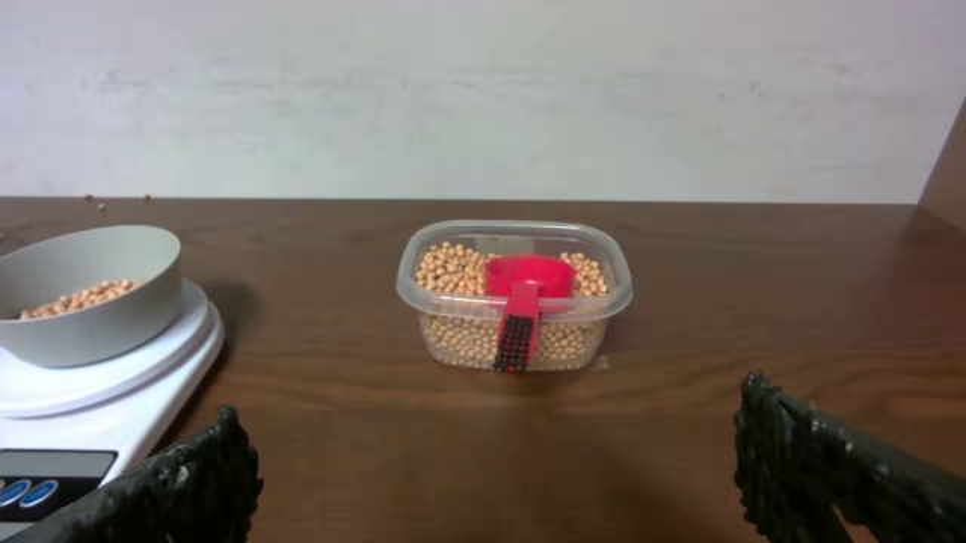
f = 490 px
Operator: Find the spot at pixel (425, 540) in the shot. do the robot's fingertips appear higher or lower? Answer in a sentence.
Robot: In the shot, the robot's fingertips appear higher than the spot at pixel (425, 540).
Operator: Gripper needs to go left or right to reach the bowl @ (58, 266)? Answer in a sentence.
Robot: To reach the bowl @ (58, 266), the hand has to go left.
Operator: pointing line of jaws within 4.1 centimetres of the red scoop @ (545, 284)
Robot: No.
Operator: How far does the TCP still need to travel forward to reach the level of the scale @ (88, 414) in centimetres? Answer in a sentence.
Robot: The remaining forward travel before the fingers are even with the scale @ (88, 414) is 15.2 centimetres.
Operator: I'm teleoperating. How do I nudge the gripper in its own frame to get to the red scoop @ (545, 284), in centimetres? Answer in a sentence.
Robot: Go 4.3 centimetres to the right, 7.3 centimetres down and 22.0 centimetres forward.
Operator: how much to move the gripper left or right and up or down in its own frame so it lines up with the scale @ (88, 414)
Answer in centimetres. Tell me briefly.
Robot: Shift 23.2 centimetres to the left and 12.6 centimetres down.
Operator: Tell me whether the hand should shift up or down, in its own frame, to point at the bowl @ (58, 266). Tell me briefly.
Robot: The gripper should go down.
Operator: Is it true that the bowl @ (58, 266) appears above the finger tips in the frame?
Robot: Yes.
